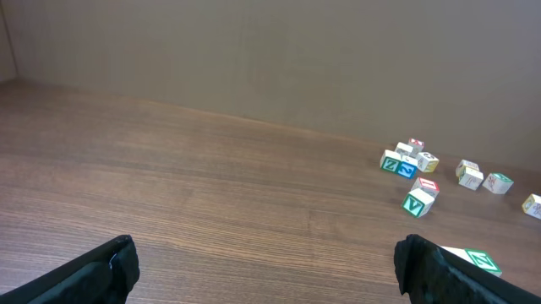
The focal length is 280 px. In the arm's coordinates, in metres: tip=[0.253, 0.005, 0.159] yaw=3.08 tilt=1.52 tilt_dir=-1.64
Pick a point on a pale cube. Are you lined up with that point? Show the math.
Pale cube: at (423, 184)
Going straight down, the gripper lands: below the image
Offset right in the image ≈ 0.285 m
Offset up in the image ≈ 0.306 m
Image right, in the arm's axes = (cos(yaw), sin(yaw)) = (cos(3.08), sin(3.08)) = (-0.998, 0.062)
Image up, in the arm's axes = (-sin(yaw), cos(yaw)) = (-0.062, -0.998)
Move = offset right × image right + offset up × image up = 0.285 × (-0.998, 0.062) + 0.306 × (-0.062, -0.998) = (-0.303, -0.288) m
Goal = tip + move = (0.253, 0.005) + (-0.303, -0.288) = (-0.050, -0.283) m
Length of the move = √((-0.303)² + (-0.288)²) = 0.418 m
Lined up (within 0.02 m)? 0.418 ≥ 0.02, so no
